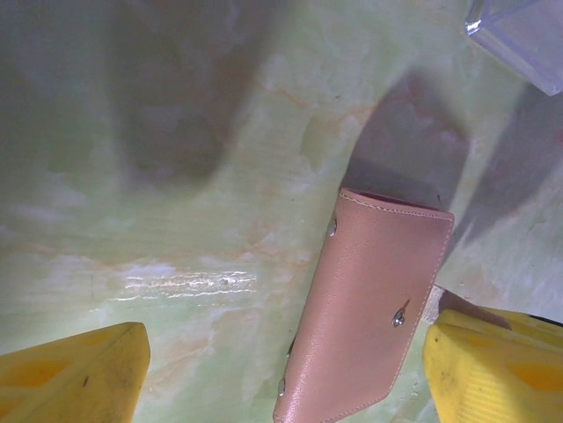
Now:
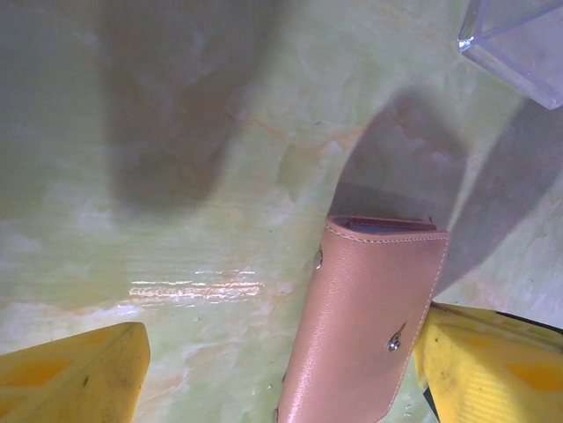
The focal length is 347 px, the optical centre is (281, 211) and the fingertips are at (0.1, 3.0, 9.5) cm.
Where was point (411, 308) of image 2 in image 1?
[416, 284]
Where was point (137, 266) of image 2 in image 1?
[172, 226]
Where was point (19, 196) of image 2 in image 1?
[70, 150]
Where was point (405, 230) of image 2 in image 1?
[413, 206]
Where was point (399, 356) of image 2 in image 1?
[403, 333]
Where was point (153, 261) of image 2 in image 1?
[187, 221]
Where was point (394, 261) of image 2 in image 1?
[403, 233]
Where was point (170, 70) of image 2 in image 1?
[207, 37]
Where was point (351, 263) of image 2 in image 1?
[363, 230]
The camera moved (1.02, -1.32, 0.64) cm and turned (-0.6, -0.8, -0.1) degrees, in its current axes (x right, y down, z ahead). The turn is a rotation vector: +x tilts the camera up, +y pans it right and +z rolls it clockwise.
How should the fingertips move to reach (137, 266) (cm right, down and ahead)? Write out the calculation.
Same point in image 1: (172, 226)
Lens distortion: small
Without the rotation = (172, 226) rotated by (0.6, 0.8, 0.1) degrees = (177, 222)
Disparity in y = 222 − 266 = -44 px
Pixels from centre = 222 − 211 = 11 px
Depth = (focal length × move down − pixels from centre × move ahead) / disparity = (347 × (-1.32) − 11 × 0.64) / (-44) = (-458.04 − 7.04) / (-44) = -465.08 / (-44) = 10.6 cm
Right of the camera = (x − centre x) × depth / focal length = (137 − 281) × 10.6 / 347 = -4.4 cm
Down from the camera = (y − centre y) × depth / focal length = (266 − 211) × 10.6 / 347 = 1.7 cm
Offset = (right, down, depth) − fingertips = (-4.4, 1.7, 10.6) − (0.1, 3.0, 9.5) = (-4.5, -1.3, 1.1) cm
Would closing now pinch that exact spot? maybe
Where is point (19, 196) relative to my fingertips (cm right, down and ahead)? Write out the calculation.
Same point in image 1: (70, 150)
Lens distortion: small
Without the rotation = (70, 150) rotated by (0.6, 0.8, 0.1) degrees = (76, 146)
Disparity in x = 76 − 19 = 57 px
Pixels from centre = 76 − 281 = -205 px
Depth = (focal length × move right − pixels from centre × move ahead) / disparity = (347 × 1.02 − (-205) × 0.64) / 57 = (353.94 − (-131.2)) / 57 = 485.14 / 57 = 8.5 cm
Right of the camera = (x − centre x) × depth / focal length = (19 − 281) × 8.5 / 347 = -6.4 cm
Down from the camera = (y − centre y) × depth / focal length = (196 − 211) × 8.5 / 347 = -0.4 cm
Offset = (right, down, depth) − fingertips = (-6.4, -0.4, 8.5) − (0.1, 3.0, 9.5) = (-6.5, -3.4, -1.0) cm
Would closing now pinch that exact spot? no
